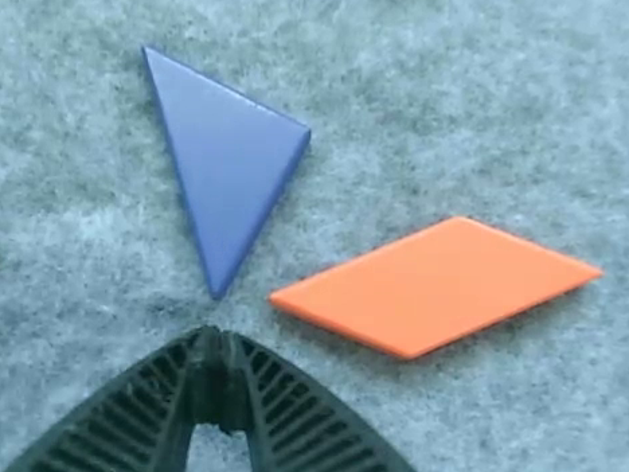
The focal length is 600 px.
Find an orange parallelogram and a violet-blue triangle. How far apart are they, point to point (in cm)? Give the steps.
Orange parallelogram: at (433, 285), depth ≈ 13.5 cm
Violet-blue triangle: at (225, 164), depth ≈ 14.3 cm
Gap across the image ≈ 5.4 cm
Depth gap = 14.3 - 13.5 = 0.8 cm
Straight-line distance = √(gap across the image² + depth gap²) = √(5.4² + 0.8²) = 5.5 cm
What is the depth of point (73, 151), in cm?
15.3
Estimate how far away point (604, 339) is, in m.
0.140
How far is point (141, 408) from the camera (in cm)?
10.1
